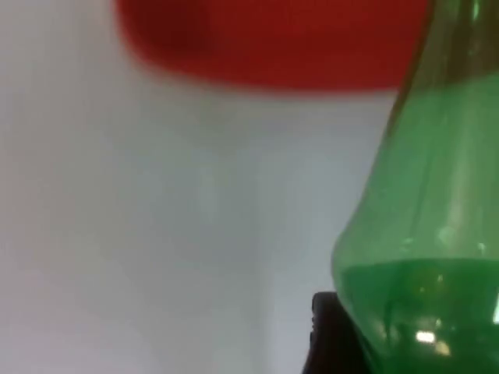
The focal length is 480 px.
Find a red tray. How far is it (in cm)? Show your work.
Pixel: (295, 44)
Edge pixels: (130, 45), (414, 45)
Span in the image = 414 − 130 = 284 px
True span ≈ 14.0 cm
Depth = focal length × true span ÷ span in the image = 480 × 14.0 ÷ 284 = 23.7 cm
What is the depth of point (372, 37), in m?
0.242
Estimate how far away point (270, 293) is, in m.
0.237
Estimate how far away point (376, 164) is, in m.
0.249
